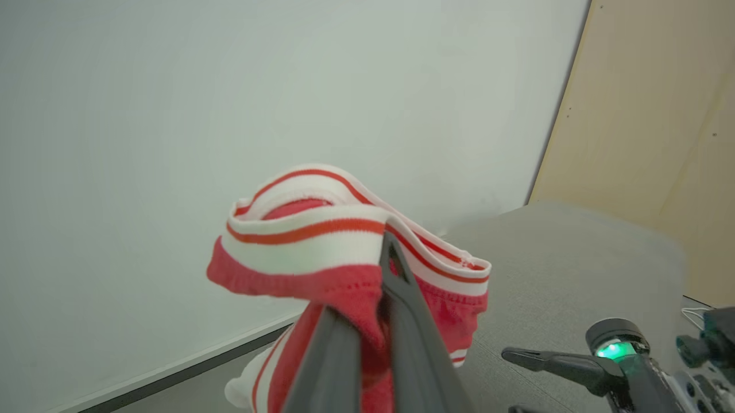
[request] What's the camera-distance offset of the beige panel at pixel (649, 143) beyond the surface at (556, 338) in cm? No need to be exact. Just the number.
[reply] 58
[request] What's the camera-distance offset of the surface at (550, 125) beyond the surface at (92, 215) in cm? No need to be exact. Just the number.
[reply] 98
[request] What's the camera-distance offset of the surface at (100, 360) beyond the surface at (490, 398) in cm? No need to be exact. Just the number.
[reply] 10
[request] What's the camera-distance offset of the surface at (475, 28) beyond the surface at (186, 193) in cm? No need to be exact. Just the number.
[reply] 33
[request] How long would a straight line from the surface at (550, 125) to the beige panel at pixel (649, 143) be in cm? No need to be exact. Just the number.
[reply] 46
